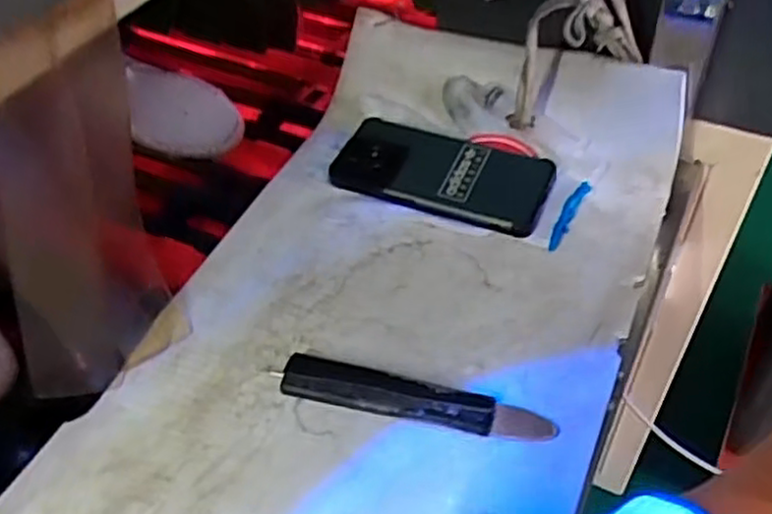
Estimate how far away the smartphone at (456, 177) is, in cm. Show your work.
Edge pixels: (340, 149), (545, 203)
Actual size across the view ≈ 16.4 cm
Size in pixels = √((545 − 340)² + (203 − 149)²) = 212 px
Focal length ≈ 720 px
Distance from the camera = focal length × actual size ÷ size in pixels = 720 × 16.4 ÷ 212 = 55.7 cm
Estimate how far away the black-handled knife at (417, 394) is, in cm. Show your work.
Edge pixels: (280, 372), (557, 430)
Actual size across the view ≈ 17.2 cm
Size in pixels = √((557 − 280)² + (430 − 372)²) = 283 px
Distance from the camera = focal length × actual size ÷ size in pixels = 720 × 17.2 ÷ 283 = 43.8 cm
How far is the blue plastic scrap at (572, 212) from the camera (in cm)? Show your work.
Edge pixels: (586, 181), (548, 250)
Actual size across the view ≈ 5.9 cm
Size in pixels = √((586 − 548)² + (250 − 181)²) = 79 px
Distance from the camera = focal length × actual size ÷ size in pixels = 720 × 5.9 ÷ 79 = 53.8 cm
